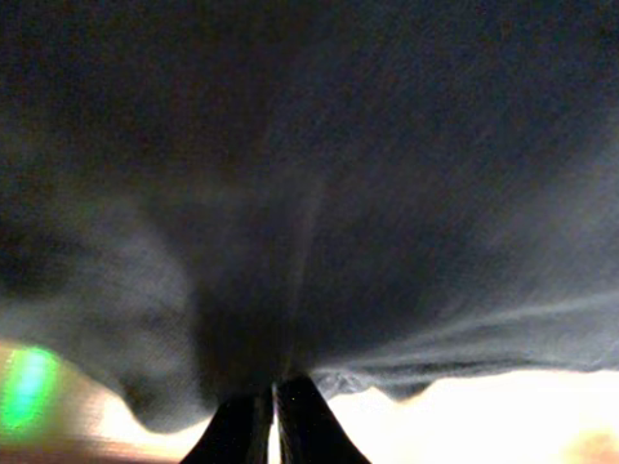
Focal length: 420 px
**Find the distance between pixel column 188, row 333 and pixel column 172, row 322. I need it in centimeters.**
0.5

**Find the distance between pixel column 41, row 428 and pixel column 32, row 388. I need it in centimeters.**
2.6

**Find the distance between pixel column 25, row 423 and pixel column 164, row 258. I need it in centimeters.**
7.4

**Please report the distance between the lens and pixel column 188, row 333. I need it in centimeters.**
9.2

